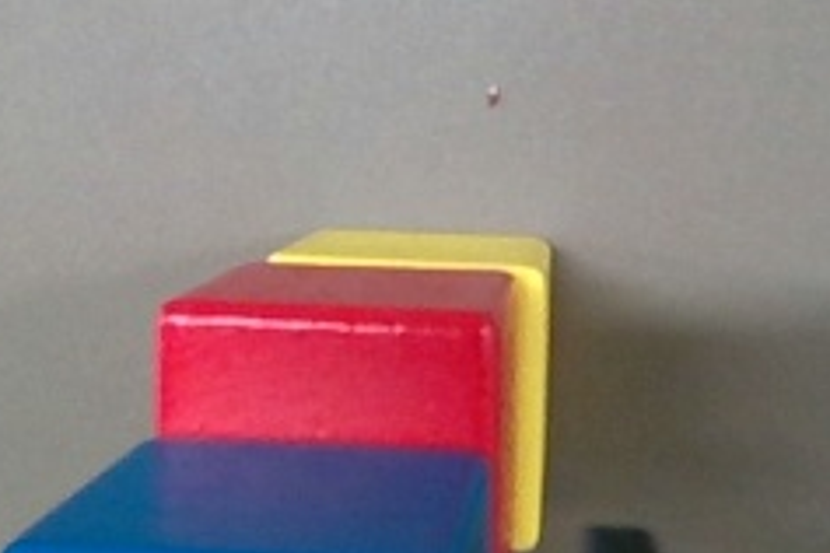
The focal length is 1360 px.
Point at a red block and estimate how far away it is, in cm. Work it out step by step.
Location: (358, 358)
Opposite edges: (160, 433), (503, 446)
Span in pixels = sqrt((503 - 160)^2 + (446 - 433)^2) = 343 px
Real span ≈ 4.7 cm
Depth = focal length * real span / span in pixels = 1360 * 4.7 / 343 = 18.6 cm
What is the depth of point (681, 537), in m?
0.273
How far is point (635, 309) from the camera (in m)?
0.275
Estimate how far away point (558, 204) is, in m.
0.277
